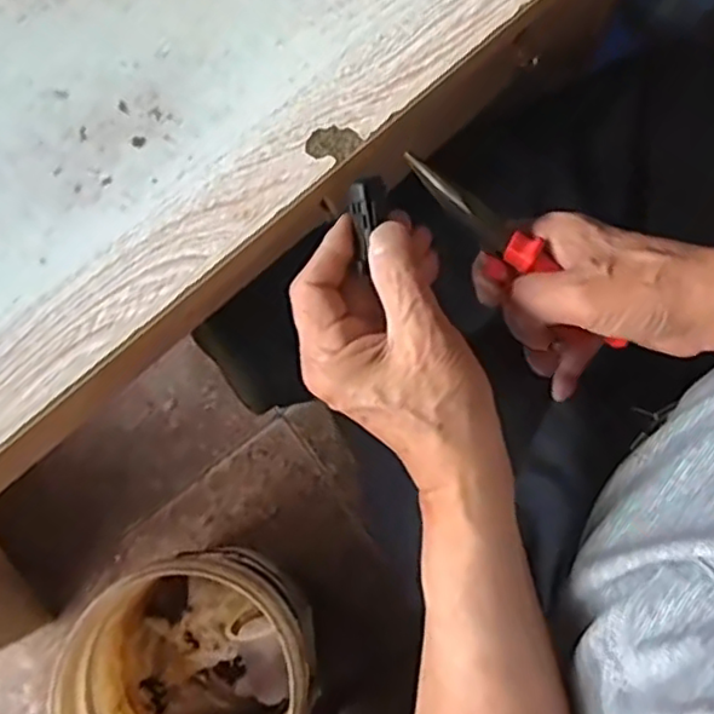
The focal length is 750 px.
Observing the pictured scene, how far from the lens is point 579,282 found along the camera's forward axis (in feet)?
1.150

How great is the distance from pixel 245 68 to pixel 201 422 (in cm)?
81.6

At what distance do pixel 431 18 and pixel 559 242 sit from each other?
0.446 ft

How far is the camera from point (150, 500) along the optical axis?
1133mm

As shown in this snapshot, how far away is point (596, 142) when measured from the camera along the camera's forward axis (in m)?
0.533

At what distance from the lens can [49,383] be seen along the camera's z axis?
0.371 m

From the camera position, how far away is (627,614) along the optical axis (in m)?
0.333

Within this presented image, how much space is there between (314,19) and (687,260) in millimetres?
227

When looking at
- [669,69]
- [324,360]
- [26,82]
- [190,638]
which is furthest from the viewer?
[190,638]

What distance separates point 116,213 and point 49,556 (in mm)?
881

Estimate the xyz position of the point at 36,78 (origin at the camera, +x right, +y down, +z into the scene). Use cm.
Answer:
(-16.3, -14.5, 38.7)

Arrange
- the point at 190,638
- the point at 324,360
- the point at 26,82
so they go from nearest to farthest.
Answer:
the point at 324,360, the point at 26,82, the point at 190,638

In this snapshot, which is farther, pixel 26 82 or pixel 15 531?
pixel 15 531

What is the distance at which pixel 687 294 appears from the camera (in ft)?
1.116

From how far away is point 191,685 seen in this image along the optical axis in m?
1.053

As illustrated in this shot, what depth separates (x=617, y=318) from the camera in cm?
34.8

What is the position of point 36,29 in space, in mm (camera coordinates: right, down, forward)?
(-165, -172, 390)

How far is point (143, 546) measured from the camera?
3.740ft

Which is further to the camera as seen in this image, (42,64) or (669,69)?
(669,69)

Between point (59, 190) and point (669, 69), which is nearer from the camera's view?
point (59, 190)

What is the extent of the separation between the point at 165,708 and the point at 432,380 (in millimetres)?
875

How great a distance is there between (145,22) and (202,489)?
2.739 ft

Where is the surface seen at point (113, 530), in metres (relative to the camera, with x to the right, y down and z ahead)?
(-0.339, 0.238, 1.135)
